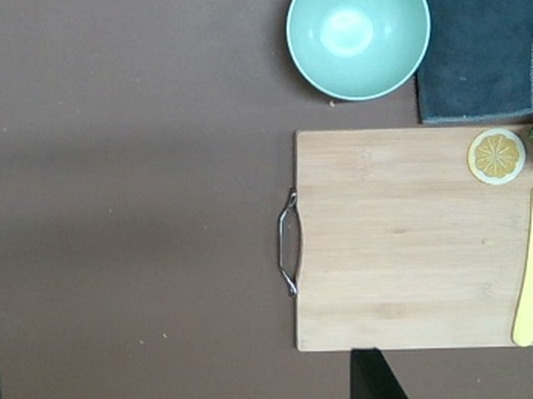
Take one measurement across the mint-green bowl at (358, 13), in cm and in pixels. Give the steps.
Physical size ≈ 13.1 cm
Edges: (287, 26), (429, 26)
Size in pixels = 429 − 287 = 142 px
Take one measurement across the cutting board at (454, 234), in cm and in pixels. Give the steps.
Physical size ≈ 23.7 cm
Edges: (454, 127), (454, 347)
Size in pixels = 347 − 127 = 220 px
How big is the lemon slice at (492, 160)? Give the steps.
Physical size ≈ 5.7 cm
Edges: (476, 177), (516, 137)
Size in pixels = √((516 − 476)² + (177 − 137)²) = 57 px
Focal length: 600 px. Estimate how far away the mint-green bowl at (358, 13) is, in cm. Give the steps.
Depth = focal length × physical size ÷ size in pixels = 600 × 13.1 ÷ 142 = 55.4 cm
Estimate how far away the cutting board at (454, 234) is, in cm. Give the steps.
Depth = focal length × physical size ÷ size in pixels = 600 × 23.7 ÷ 220 = 64.6 cm
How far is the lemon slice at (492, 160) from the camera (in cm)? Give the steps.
Depth = focal length × physical size ÷ size in pixels = 600 × 5.7 ÷ 57 = 60.0 cm
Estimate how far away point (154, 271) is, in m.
0.63
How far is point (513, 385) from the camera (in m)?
0.65
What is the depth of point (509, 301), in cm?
62.8
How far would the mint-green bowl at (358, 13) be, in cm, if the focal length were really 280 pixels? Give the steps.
Depth = focal length × physical size ÷ size in pixels = 280 × 13.1 ÷ 142 = 25.8 cm
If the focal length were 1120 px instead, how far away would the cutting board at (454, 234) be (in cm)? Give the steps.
Depth = focal length × physical size ÷ size in pixels = 1120 × 23.7 ÷ 220 = 120.7 cm
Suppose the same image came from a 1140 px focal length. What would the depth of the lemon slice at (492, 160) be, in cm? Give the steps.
Depth = focal length × physical size ÷ size in pixels = 1140 × 5.7 ÷ 57 = 114.0 cm
